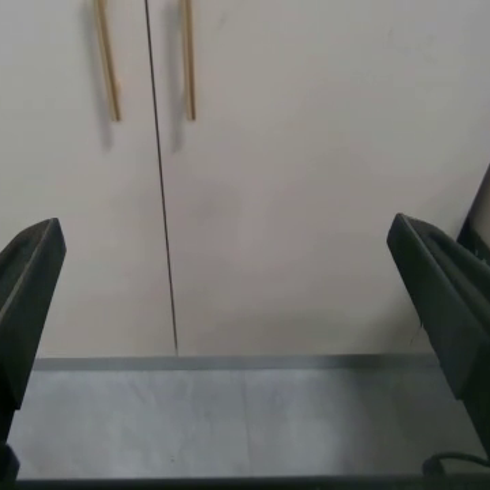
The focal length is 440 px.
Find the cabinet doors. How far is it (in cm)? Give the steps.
Pixel: (308, 204)
Opposite edges: (165, 176), (482, 176)
Span in the image = 482 − 165 = 317 px
Real span ≈ 38.5 cm
Depth = focal length × real span / span in the image = 440 × 38.5 / 317 = 53.4 cm
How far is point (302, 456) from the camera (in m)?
0.721
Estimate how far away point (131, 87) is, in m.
0.457
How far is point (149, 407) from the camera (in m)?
0.782
